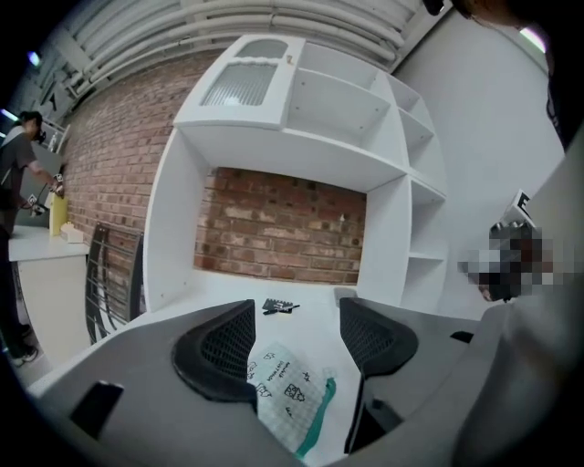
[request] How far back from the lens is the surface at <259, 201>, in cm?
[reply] 58.0
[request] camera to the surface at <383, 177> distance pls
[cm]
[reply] 41.5
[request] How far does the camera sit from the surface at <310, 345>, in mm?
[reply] 280
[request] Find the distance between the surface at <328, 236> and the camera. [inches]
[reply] 25.0
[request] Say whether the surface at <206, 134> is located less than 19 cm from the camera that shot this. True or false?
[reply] false
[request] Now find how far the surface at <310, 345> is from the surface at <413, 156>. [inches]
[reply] 37.1
